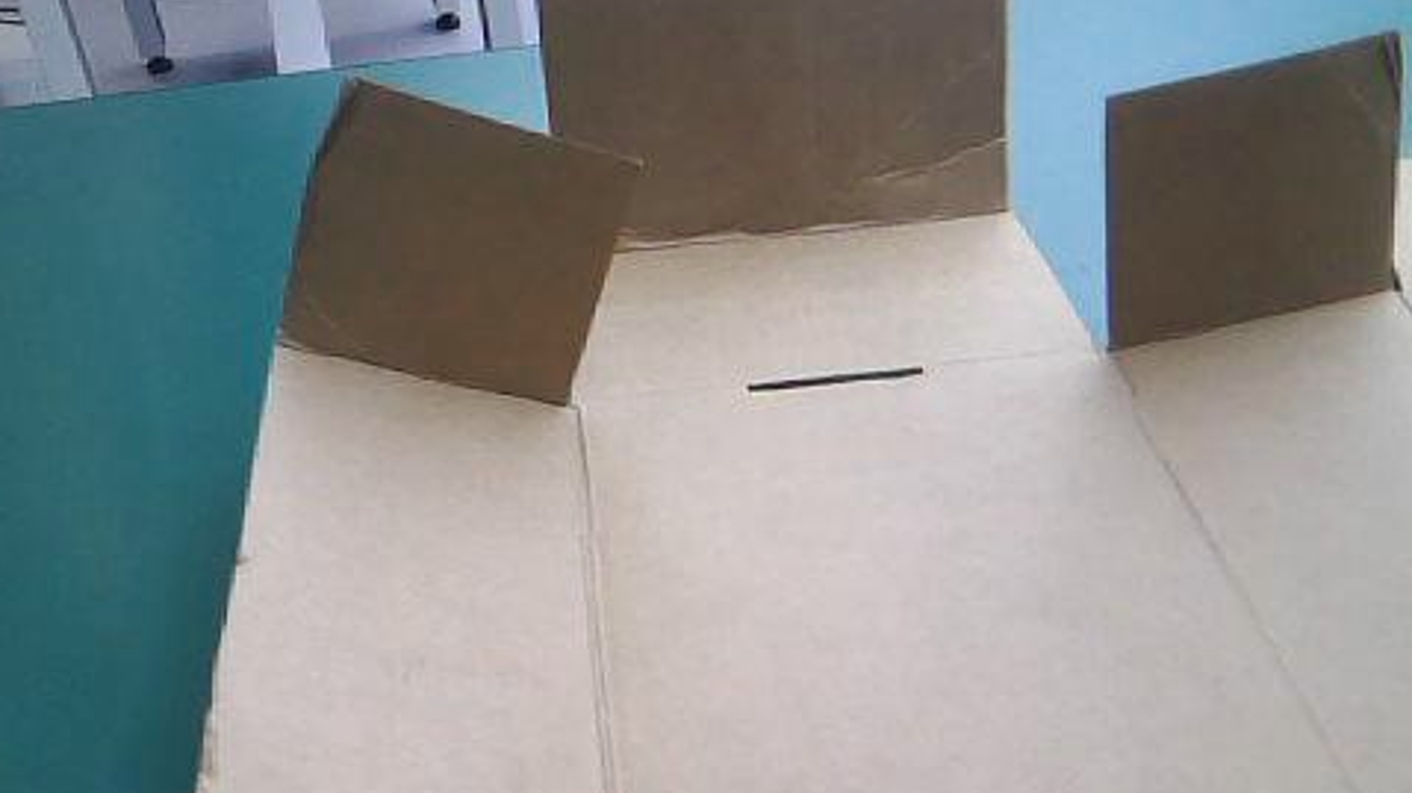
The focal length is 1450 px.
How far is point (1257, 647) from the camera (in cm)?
37.9
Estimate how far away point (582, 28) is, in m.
0.513
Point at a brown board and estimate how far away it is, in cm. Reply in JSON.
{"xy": [794, 89], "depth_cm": 52.8}
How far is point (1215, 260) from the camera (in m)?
0.477
